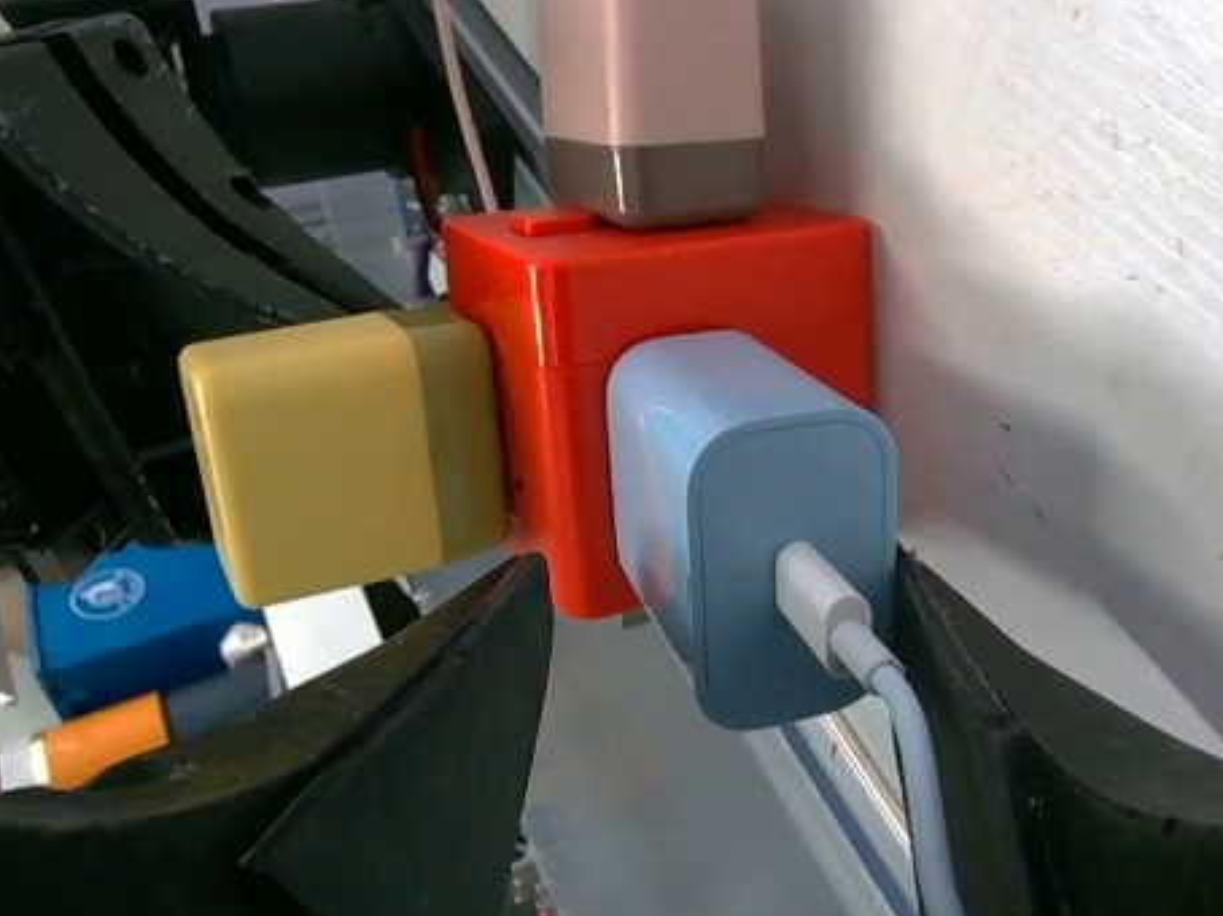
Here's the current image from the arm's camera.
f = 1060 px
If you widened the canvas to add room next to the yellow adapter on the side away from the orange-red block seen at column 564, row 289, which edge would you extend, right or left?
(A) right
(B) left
(B) left
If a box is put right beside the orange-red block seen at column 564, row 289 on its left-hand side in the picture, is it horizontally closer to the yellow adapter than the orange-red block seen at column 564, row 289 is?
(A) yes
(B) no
(A) yes
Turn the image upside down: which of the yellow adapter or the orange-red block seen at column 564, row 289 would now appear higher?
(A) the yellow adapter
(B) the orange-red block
(A) the yellow adapter
